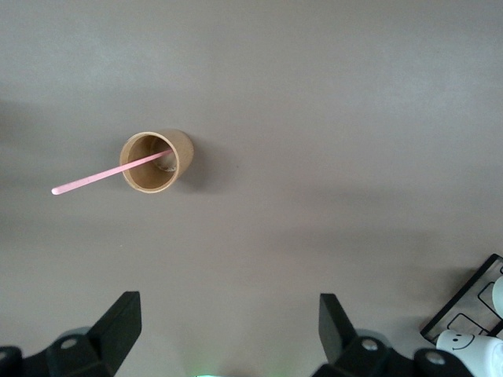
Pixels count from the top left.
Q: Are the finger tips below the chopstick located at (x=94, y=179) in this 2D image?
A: Yes.
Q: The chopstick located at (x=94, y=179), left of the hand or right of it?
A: Should be left.
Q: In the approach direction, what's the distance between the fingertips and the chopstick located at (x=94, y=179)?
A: Estimated 18.8 centimeters.
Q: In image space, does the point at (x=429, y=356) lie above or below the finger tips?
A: The point at (x=429, y=356) appears below the finger tips in the photo.
